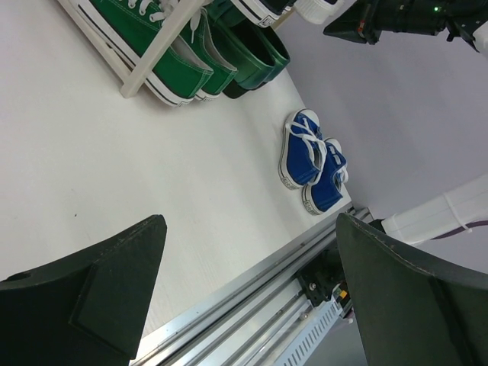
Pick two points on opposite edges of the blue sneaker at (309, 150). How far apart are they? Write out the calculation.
Actual size ~ 9.1 cm
Endpoints: (283, 147), (326, 152)
Size in pixels = sqrt((326 - 283)**2 + (152 - 147)**2) = 43 px
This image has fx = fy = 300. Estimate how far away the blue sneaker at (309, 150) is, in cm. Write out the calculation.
Distance = focal length * actual size / size in pixels = 300 * 9.1 / 43 = 63.5 cm
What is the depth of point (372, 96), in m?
0.766
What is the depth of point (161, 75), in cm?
40.6
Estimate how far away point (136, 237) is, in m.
0.113
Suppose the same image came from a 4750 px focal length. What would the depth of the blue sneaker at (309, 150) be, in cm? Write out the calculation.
Distance = focal length * actual size / size in pixels = 4750 * 9.1 / 43 = 1005.2 cm
